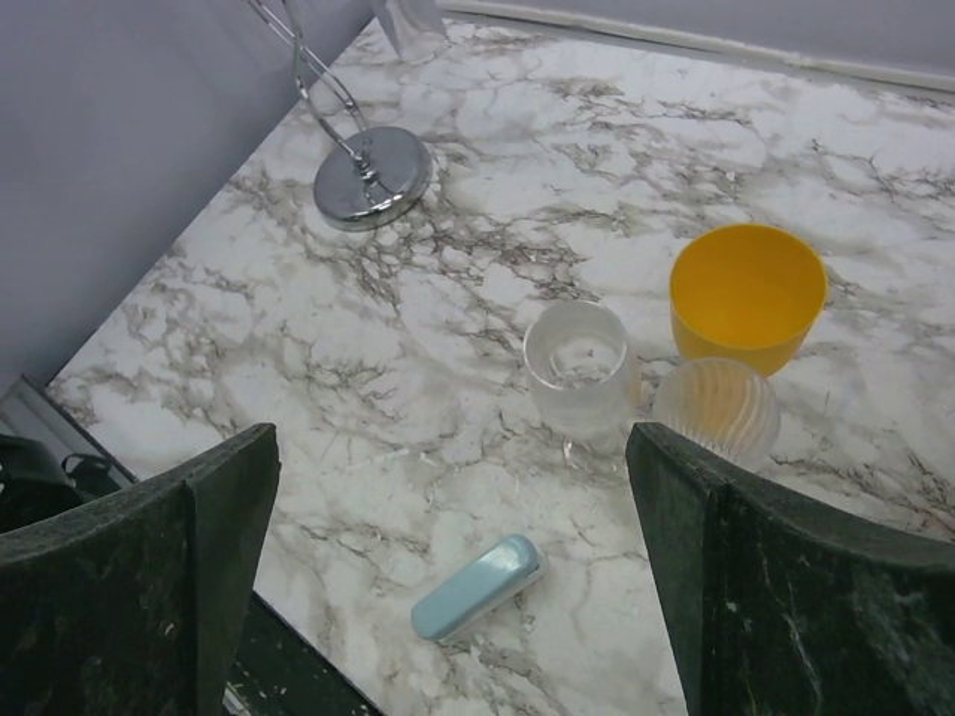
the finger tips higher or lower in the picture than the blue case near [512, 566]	higher
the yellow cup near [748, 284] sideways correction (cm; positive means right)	17.5
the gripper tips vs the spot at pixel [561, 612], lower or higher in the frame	higher
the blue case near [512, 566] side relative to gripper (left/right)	right
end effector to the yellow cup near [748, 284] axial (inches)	7.2
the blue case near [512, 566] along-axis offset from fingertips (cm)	6.8
